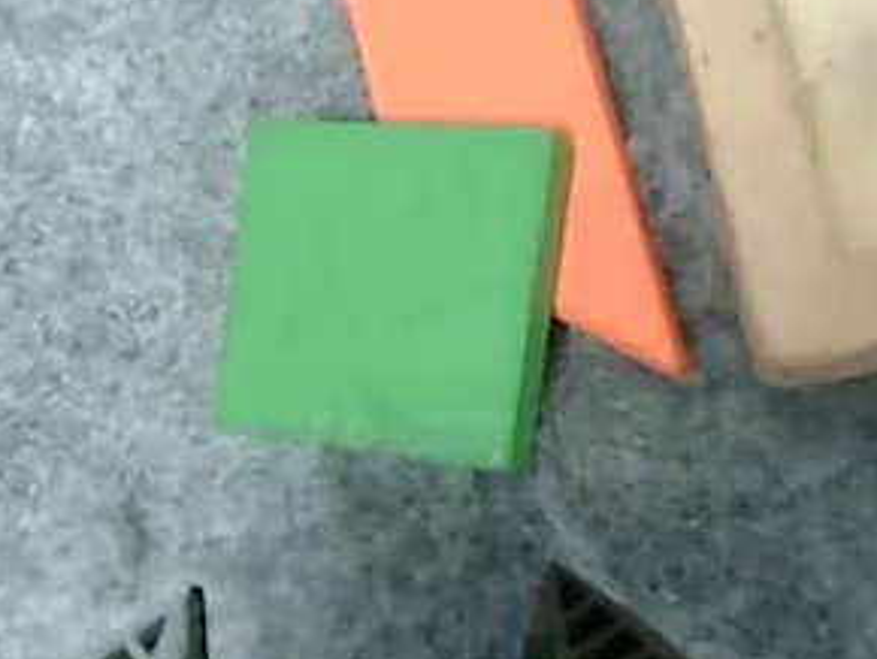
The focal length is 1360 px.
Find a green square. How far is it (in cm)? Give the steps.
Position in the image: (397, 243)
Opposite edges: (372, 450), (413, 126)
Span in pixels = √((413 − 372)² + (450 − 126)²) = 327 px
Physical span ≈ 3.5 cm
Distance = focal length × physical span / span in pixels = 1360 × 3.5 / 327 = 14.6 cm
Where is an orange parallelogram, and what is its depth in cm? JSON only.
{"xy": [473, 19], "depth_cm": 15.4}
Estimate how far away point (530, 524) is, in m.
0.144
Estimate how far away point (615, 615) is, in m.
0.121
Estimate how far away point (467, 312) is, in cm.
14.0
